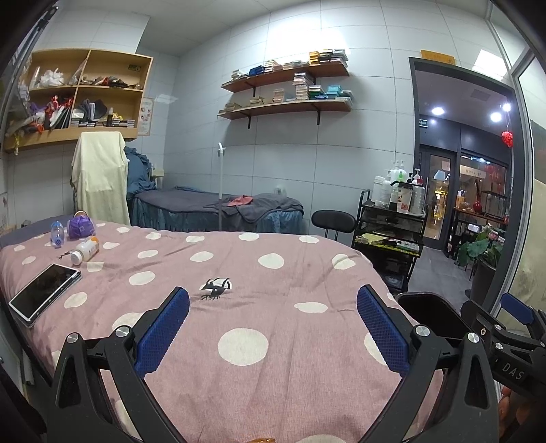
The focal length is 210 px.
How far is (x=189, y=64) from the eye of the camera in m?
2.151

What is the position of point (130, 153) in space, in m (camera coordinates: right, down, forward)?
(-1.822, -0.962, 2.078)

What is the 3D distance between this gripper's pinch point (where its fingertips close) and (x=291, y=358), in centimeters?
15.6

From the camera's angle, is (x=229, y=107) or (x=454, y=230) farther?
(x=454, y=230)

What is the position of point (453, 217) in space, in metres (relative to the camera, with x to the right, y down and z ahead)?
(3.586, -0.233, 3.041)

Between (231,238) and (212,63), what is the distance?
2499mm

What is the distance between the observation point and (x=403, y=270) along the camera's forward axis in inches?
34.98

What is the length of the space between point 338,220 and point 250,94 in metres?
1.447

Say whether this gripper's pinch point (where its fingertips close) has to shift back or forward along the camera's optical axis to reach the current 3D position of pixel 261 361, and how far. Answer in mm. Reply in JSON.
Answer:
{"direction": "forward", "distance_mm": 87}

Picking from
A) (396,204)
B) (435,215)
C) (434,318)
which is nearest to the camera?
(434,318)

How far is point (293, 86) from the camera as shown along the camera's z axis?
1.467 metres

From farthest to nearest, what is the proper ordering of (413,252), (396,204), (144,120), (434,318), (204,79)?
(144,120), (204,79), (396,204), (413,252), (434,318)

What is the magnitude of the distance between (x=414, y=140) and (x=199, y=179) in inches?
84.93

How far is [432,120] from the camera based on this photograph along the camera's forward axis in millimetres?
2966

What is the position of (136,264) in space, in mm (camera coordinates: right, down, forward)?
(-379, 98, 481)

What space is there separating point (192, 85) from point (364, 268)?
2902mm

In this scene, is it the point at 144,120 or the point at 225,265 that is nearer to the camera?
the point at 225,265

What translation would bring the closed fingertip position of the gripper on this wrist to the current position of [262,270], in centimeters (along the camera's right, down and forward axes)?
(-2.8, 6.5, 37.0)

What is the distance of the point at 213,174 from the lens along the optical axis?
213.4 centimetres

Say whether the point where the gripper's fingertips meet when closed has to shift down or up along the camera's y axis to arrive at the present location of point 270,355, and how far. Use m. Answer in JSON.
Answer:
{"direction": "down", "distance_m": 0.124}

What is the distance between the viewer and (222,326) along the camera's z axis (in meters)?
0.284

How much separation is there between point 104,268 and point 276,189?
1.472m

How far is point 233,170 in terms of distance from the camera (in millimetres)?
1971

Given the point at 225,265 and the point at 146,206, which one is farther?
the point at 146,206

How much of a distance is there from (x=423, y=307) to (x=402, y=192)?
0.551 meters

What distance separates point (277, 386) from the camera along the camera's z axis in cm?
18.1

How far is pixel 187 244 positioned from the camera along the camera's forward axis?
2.111 ft
